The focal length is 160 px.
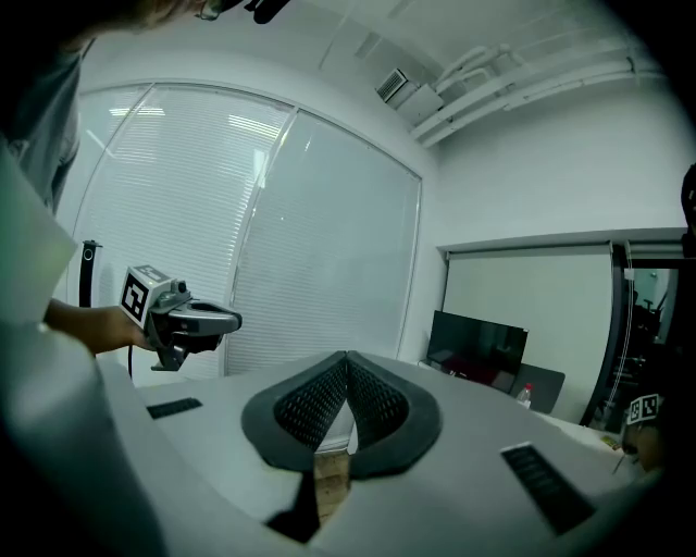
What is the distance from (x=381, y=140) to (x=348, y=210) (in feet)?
2.42

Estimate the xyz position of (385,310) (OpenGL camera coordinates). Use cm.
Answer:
(24.9, -25.3, -111.1)

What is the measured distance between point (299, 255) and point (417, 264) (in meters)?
0.90

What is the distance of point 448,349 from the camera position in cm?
90.8

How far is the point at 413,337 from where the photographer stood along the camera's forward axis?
125.0 centimetres

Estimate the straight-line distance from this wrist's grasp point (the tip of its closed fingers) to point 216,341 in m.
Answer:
0.22

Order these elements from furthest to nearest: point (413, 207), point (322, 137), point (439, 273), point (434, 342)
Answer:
point (439, 273) > point (413, 207) > point (434, 342) > point (322, 137)

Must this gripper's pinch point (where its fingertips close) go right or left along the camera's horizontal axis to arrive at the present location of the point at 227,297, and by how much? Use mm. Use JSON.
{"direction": "left", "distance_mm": 560}

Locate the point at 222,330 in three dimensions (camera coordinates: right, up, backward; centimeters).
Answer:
(-17.6, -7.8, -18.8)

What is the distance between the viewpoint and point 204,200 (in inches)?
23.58

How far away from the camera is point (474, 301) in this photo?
1.09 metres

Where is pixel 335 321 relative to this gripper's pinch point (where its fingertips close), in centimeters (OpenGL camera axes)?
(-7.5, -22.2, -82.4)

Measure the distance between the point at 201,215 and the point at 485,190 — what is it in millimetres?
1875

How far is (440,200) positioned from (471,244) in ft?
1.86

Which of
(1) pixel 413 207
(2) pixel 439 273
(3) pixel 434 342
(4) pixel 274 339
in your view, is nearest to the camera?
(4) pixel 274 339

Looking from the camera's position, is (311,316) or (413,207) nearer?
(311,316)

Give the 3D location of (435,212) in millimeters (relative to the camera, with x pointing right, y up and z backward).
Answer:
(805, 577, -1387)

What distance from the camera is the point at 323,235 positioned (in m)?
0.89

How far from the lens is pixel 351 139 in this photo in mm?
971

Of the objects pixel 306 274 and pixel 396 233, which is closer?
pixel 306 274

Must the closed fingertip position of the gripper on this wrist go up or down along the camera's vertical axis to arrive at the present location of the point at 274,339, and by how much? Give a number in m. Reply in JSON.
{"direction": "down", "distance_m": 0.284}

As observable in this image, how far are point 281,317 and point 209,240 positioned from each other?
0.51 meters

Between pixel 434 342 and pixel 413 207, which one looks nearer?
pixel 434 342

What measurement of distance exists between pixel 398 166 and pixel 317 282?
44.57 inches

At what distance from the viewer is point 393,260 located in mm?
1141

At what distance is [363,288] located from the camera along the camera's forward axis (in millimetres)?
1023

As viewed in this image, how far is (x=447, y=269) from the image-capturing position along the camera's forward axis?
1444 millimetres
